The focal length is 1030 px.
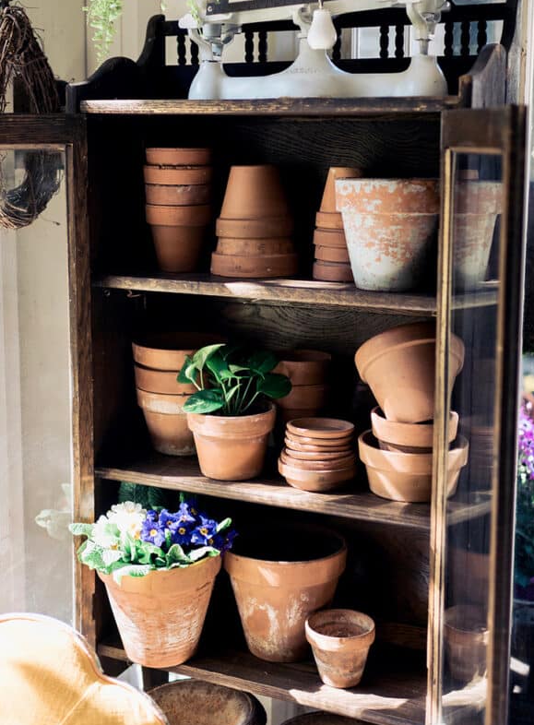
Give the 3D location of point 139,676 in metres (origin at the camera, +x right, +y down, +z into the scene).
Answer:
(-0.31, 0.76, 2.51)

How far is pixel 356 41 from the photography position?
88.9 inches

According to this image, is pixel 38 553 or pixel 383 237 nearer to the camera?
pixel 383 237

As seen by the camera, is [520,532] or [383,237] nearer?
[383,237]

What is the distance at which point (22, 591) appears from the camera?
7.28ft

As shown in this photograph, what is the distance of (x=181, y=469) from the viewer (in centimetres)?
218

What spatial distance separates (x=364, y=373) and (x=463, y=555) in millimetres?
493

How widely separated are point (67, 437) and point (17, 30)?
0.83 meters

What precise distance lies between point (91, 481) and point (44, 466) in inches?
4.4

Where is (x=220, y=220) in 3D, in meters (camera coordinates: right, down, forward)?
(-0.09, -0.29, 2.10)

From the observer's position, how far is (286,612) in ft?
7.02

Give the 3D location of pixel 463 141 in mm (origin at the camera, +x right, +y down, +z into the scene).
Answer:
(288, -323, 1499)

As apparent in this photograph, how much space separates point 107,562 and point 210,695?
0.50m

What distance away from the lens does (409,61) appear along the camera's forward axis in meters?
2.10

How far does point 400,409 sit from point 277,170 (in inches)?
21.8

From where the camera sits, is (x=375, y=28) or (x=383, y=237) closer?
(x=383, y=237)

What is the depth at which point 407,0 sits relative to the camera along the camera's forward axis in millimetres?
1829

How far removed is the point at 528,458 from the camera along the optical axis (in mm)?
2298

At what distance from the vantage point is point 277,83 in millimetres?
1958

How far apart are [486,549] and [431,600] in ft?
1.39

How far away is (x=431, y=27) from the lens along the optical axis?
186cm
